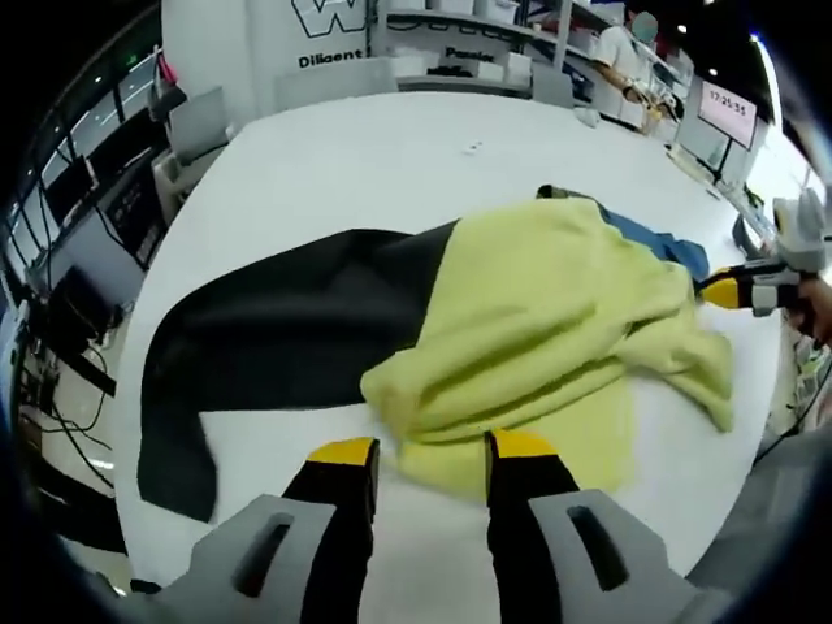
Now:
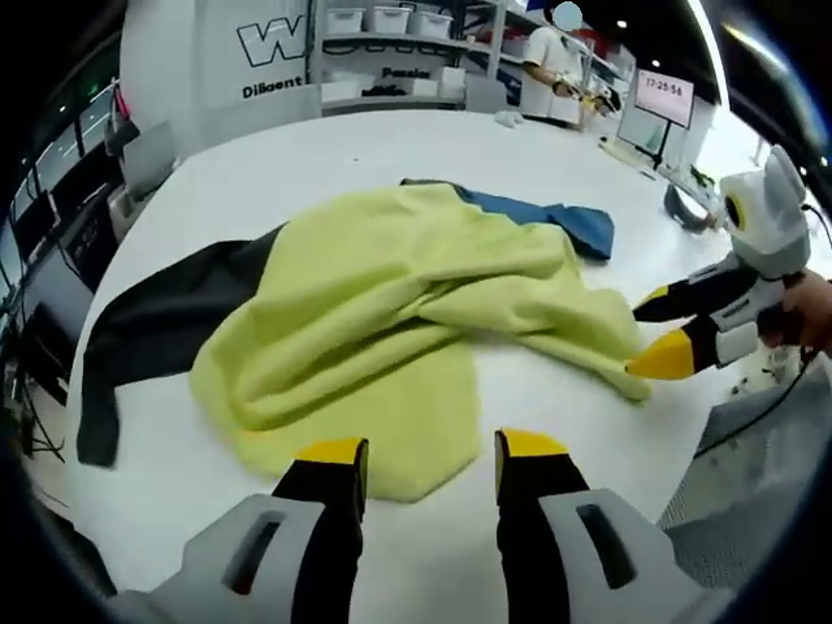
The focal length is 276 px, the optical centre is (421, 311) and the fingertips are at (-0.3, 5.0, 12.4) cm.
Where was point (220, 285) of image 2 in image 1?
[364, 288]
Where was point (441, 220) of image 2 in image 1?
[604, 244]
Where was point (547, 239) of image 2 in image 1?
[684, 282]
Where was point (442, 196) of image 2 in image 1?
[594, 215]
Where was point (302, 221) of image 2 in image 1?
[480, 223]
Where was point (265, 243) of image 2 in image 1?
[432, 242]
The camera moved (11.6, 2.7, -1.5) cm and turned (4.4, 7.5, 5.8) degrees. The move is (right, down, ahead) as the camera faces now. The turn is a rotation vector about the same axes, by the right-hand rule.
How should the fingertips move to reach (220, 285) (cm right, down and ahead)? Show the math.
In image 1: (364, 288)
Lens distortion: too large to triangulate
Estimated depth ≈ 20.0 cm
Right of the camera ≈ -18.2 cm
Down from the camera ≈ -2.4 cm
Offset = (right, down, depth) - fingertips = (-18.2, -2.4, 20.0) - (-0.3, 5.0, 12.4) = (-17.9, -7.4, 7.6) cm
Is that point where the fingertips would close? no
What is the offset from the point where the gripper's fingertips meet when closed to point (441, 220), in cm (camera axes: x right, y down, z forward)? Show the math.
In image 1: (604, 244)
Lens distortion: too large to triangulate
Estimated depth ≈ 27.7 cm
Right of the camera ≈ 2.0 cm
Down from the camera ≈ -9.6 cm
Offset = (right, down, depth) - fingertips = (2.0, -9.6, 27.7) - (-0.3, 5.0, 12.4) = (2.3, -14.6, 15.3) cm
Is that point where the fingertips would close? no
